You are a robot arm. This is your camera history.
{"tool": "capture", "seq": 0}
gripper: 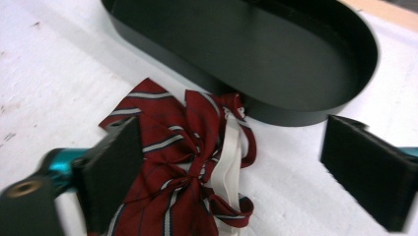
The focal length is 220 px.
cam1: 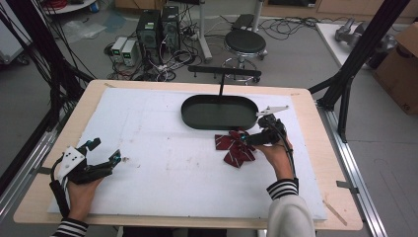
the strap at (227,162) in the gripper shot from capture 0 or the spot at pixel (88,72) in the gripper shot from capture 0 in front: the strap at (227,162) in the gripper shot from capture 0
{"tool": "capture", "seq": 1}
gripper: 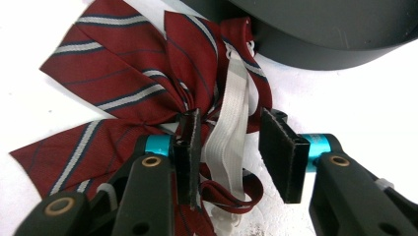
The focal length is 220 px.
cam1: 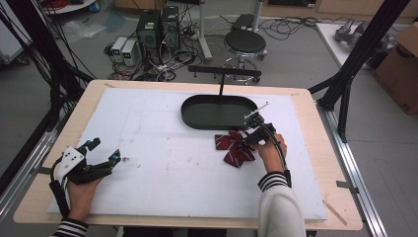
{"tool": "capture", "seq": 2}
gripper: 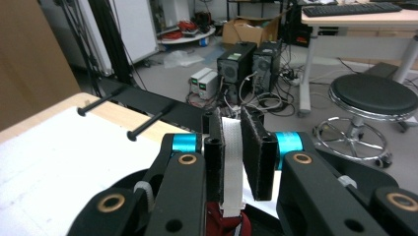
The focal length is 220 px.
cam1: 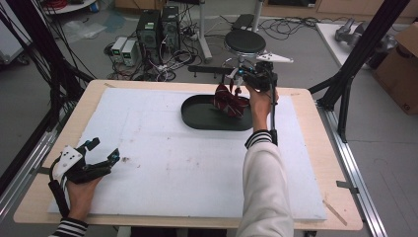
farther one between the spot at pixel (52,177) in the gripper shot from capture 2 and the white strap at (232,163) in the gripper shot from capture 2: the spot at pixel (52,177) in the gripper shot from capture 2
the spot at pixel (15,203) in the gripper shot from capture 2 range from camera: 33.1 cm
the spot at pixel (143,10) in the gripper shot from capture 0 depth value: 25.6 cm
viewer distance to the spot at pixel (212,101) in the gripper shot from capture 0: 17.9 cm
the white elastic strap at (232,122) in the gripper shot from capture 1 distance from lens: 10.7 cm
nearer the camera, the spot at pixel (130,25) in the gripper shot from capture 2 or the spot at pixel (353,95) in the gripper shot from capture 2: the spot at pixel (353,95) in the gripper shot from capture 2
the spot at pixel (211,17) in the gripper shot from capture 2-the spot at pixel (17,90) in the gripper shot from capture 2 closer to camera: the spot at pixel (17,90) in the gripper shot from capture 2
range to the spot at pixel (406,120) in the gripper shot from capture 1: 12.5 cm
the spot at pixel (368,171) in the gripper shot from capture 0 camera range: 7.4 cm
